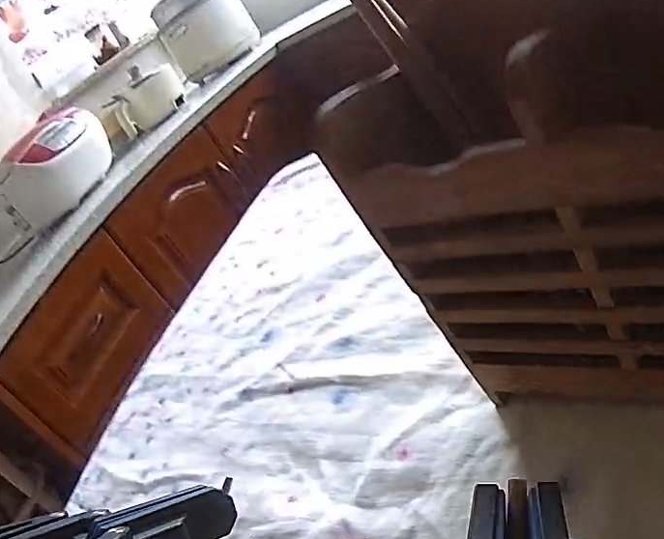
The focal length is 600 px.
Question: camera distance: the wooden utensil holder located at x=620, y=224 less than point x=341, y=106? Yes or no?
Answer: yes

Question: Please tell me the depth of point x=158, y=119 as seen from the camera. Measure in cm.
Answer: roughly 151.8 cm

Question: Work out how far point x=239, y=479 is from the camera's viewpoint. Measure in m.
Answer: roughly 0.306 m

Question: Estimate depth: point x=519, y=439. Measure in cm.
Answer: roughly 21.9 cm

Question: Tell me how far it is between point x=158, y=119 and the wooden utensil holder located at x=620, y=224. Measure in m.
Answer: roughly 1.526 m

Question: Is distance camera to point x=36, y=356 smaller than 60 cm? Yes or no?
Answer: no

